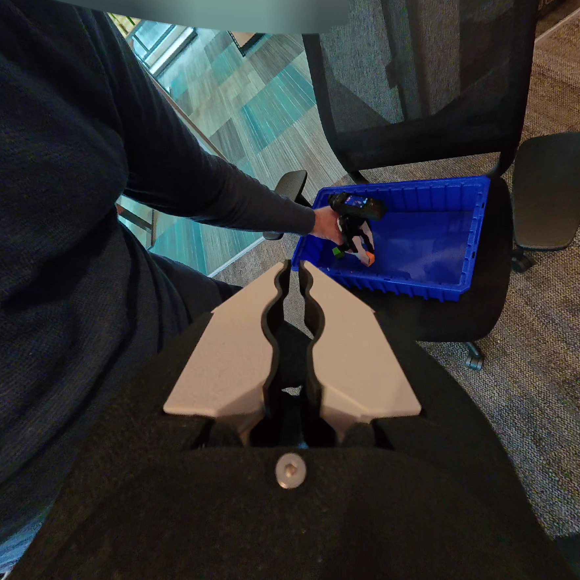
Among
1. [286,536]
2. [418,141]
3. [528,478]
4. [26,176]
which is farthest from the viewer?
[528,478]

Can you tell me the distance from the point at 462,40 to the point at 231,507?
0.82 meters

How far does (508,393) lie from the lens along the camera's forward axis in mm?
857

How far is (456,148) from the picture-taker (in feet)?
2.28

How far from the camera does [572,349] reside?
81.6cm

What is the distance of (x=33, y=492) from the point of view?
171 millimetres

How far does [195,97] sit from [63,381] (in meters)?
4.47

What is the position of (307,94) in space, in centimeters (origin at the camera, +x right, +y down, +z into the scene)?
(14.9, -161.9, 217.6)

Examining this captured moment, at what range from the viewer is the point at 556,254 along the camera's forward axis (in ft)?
3.03

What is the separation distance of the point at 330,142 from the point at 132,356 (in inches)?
32.70

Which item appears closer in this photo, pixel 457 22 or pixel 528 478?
pixel 457 22

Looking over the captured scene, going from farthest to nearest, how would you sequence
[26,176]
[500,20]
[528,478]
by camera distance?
[528,478]
[500,20]
[26,176]

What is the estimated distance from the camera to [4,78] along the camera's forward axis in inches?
5.41

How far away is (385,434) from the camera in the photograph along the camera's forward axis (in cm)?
5.9

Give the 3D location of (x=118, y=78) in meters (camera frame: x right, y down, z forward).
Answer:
(-0.149, -0.186, 0.233)

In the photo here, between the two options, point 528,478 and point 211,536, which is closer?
point 211,536

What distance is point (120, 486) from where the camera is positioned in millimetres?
51

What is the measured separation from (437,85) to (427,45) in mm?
82

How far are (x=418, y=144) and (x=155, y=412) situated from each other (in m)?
0.88

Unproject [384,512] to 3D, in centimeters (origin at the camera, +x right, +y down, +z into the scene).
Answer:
(1.6, 3.7, 4.4)

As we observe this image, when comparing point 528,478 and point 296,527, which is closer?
point 296,527

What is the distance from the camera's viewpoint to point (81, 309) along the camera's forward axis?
0.622ft

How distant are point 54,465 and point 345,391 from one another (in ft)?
0.72
